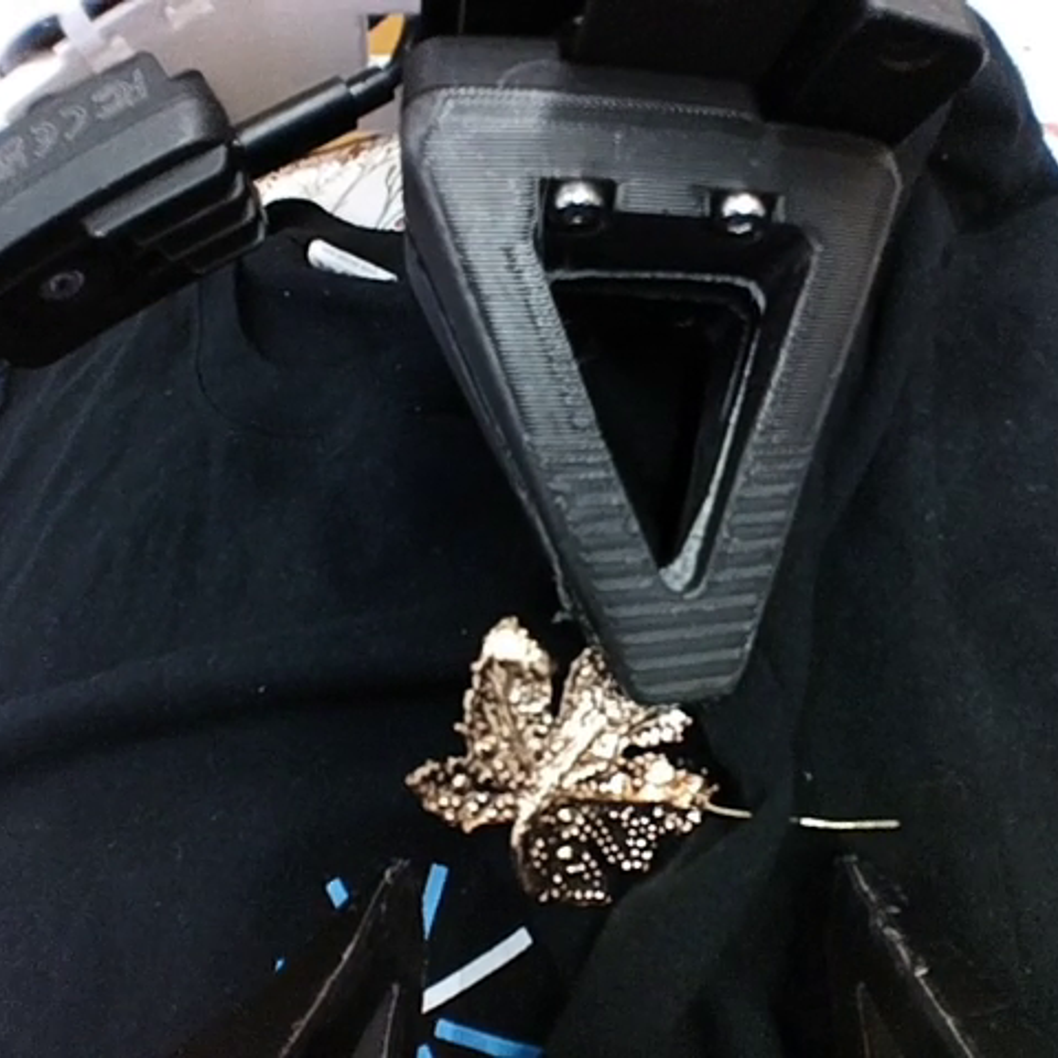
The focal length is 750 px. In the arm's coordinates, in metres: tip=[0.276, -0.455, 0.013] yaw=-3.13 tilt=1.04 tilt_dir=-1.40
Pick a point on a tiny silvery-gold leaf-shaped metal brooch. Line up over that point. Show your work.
Tiny silvery-gold leaf-shaped metal brooch: at (583, 787)
Where the gripper would land: (631, 900)
Error right in the picture ≈ -0.006 m
Error up in the picture ≈ 0.015 m
Picture right, in the arm's axes = (cos(yaw), sin(yaw)) = (cos(-3.13), sin(-3.13)) = (-1.000, -0.012)
Picture up, in the arm's axes = (-sin(yaw), cos(yaw)) = (0.012, -1.000)
Move = error right × picture right + error up × picture up = -0.006 × (-1.000, -0.012) + 0.015 × (0.012, -1.000) = (0.006, -0.015) m
Target = tip + move = (0.276, -0.455) + (0.006, -0.015) = (0.282, -0.470) m
Length of the move = √(0.006² + (-0.015)²) = 0.016 m
Lined up to begin with (within 0.02 m)? 0.016 < 0.02, so yes
